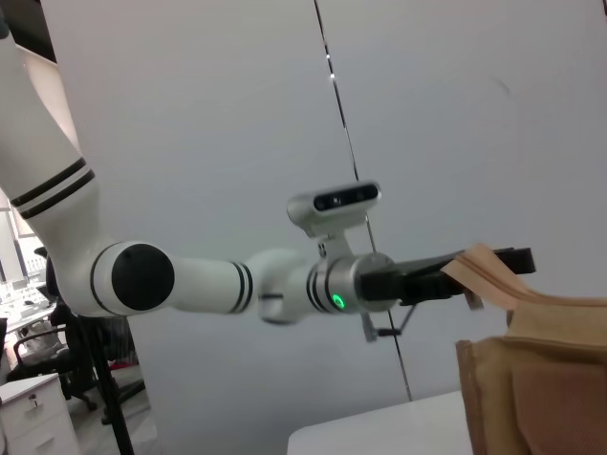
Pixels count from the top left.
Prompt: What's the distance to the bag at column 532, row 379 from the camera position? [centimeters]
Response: 35.1 cm.

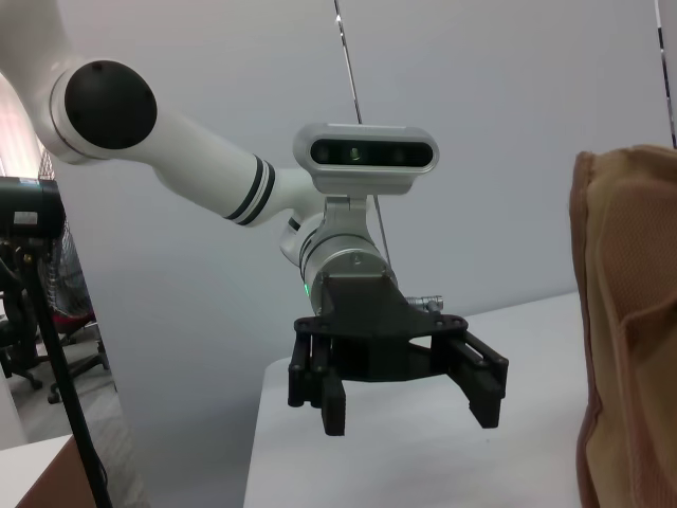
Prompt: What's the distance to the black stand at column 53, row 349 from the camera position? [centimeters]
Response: 167.0 cm.

